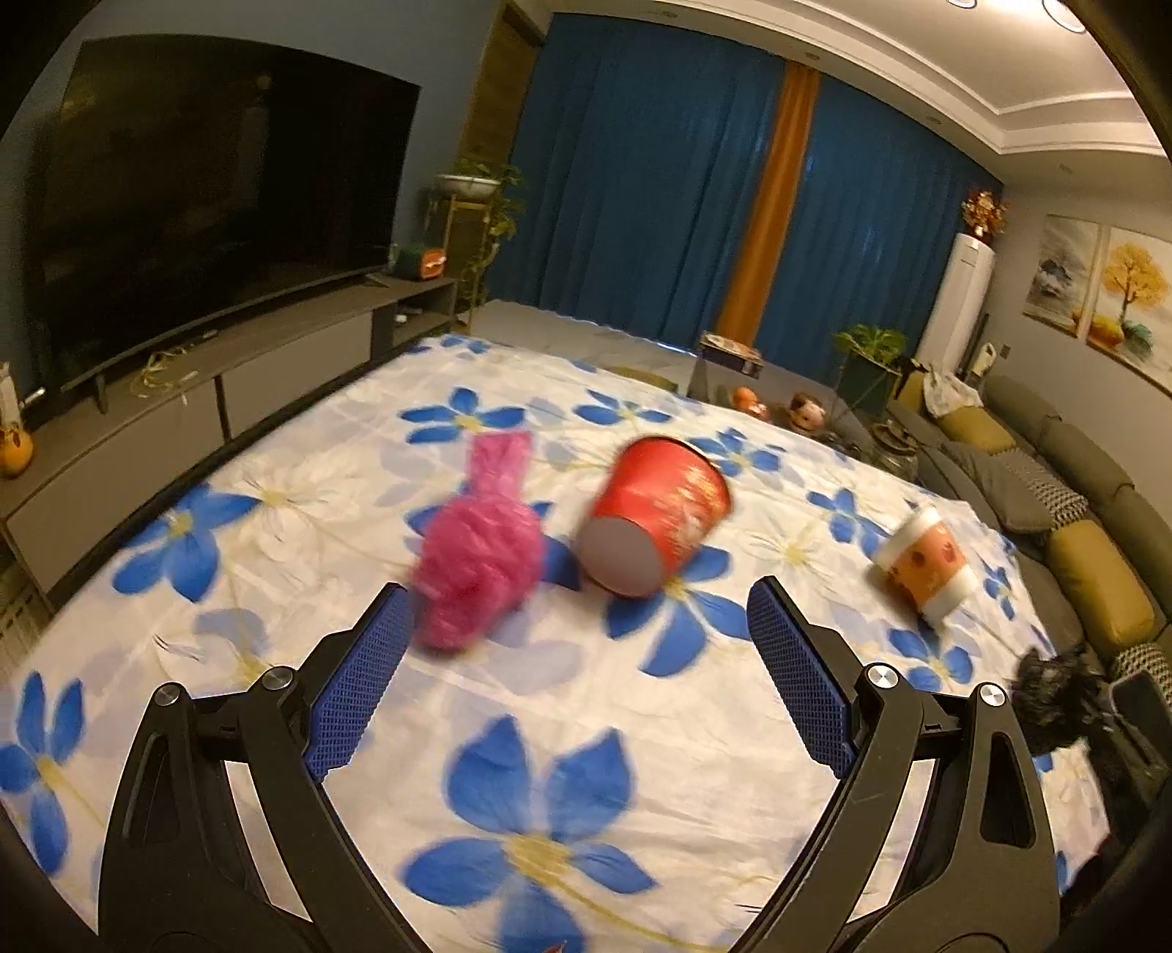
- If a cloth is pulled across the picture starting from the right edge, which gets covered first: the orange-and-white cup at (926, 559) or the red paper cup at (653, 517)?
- The orange-and-white cup.
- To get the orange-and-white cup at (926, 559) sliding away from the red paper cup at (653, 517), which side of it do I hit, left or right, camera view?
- Left.
